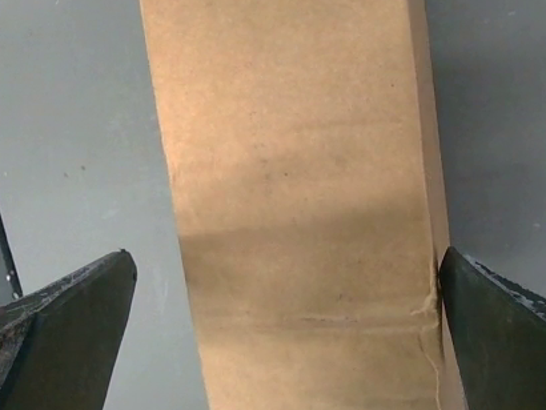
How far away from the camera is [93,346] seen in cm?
12.4

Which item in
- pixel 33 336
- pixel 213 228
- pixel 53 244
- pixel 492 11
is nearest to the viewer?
pixel 33 336

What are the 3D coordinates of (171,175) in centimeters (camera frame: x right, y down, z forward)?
(-2.8, -0.8, 14.6)

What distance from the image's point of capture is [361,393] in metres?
0.142

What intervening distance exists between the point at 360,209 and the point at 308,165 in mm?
17

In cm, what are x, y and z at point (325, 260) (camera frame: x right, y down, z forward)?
(1.4, 1.5, 13.8)

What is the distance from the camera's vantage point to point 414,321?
135 millimetres

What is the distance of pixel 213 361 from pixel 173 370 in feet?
0.341

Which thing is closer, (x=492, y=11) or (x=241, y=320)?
(x=241, y=320)

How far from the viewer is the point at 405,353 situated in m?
0.137

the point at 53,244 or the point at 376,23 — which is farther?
the point at 53,244

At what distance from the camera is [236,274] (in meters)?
0.145

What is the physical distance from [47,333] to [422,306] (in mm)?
88

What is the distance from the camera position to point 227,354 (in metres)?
0.151

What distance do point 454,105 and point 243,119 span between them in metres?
0.099

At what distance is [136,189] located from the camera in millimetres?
233

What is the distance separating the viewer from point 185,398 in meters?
0.249

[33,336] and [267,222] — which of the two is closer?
[33,336]

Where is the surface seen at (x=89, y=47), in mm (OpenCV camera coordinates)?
(-78, -68, 225)

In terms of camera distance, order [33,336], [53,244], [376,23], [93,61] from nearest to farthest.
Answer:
[33,336]
[376,23]
[93,61]
[53,244]

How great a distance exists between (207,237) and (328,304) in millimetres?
38

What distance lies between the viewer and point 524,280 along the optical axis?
0.202 metres

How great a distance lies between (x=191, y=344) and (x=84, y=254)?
0.211ft
